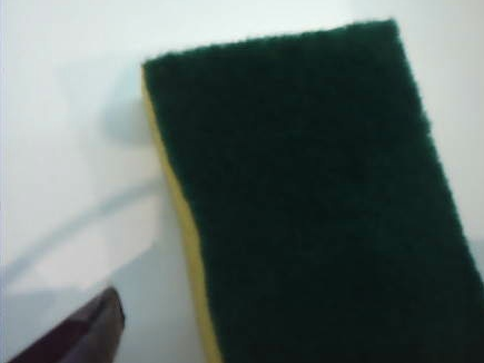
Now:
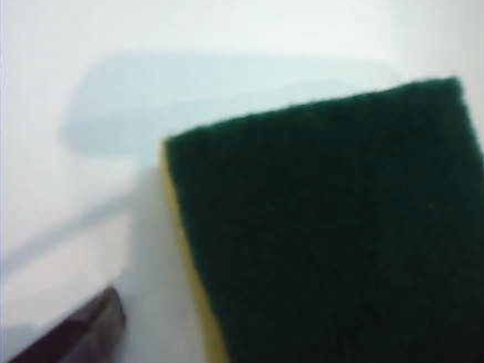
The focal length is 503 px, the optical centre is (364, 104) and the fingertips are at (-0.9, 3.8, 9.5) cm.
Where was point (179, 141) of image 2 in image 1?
[154, 65]
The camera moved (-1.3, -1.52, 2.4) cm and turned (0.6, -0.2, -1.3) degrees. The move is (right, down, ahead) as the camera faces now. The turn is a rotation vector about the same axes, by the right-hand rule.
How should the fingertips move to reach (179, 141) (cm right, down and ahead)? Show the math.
Match in image 1: (154, 65)
Lens distortion: small
Corrected for the turn = (154, 65) rotated by (-0.6, 0.2, 1.3) degrees = (157, 66)
Shift in y = 66 - 141 = -75 px
Pixels from centre = 66 - 104 = -38 px
Depth = (focal length * move down - pixels from centre * move ahead) / shift = (503 * (-1.52) - (-38) * 2.4) / (-75) = (-764.56 - (-91.2)) / (-75) = -673.36 / (-75) = 9.0 cm
Right of the camera = (x - centre x) * depth / focal length = (179 - 364) * 9.0 / 503 = -3.3 cm
Down from the camera = (y - centre y) * depth / focal length = (141 - 104) * 9.0 / 503 = 0.7 cm
Offset = (right, down, depth) - fingertips = (-3.3, 0.7, 9.0) - (-0.9, 3.8, 9.5) = (-2.4, -3.1, -0.5) cm
Between the fingers? no
